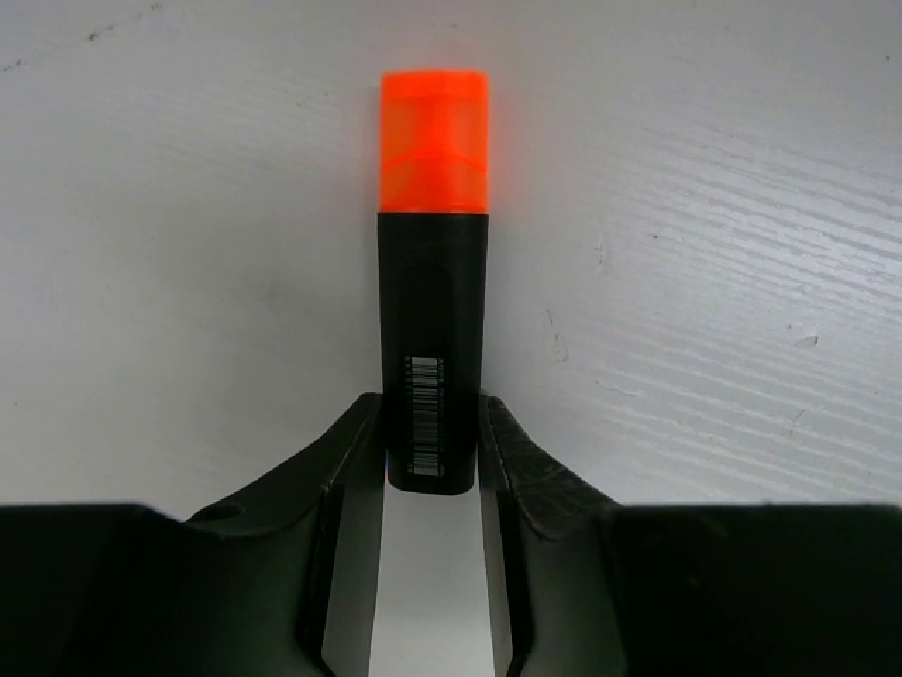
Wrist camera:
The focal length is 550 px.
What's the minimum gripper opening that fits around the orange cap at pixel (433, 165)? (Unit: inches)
1.0 in
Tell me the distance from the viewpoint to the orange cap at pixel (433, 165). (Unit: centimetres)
12.6 cm
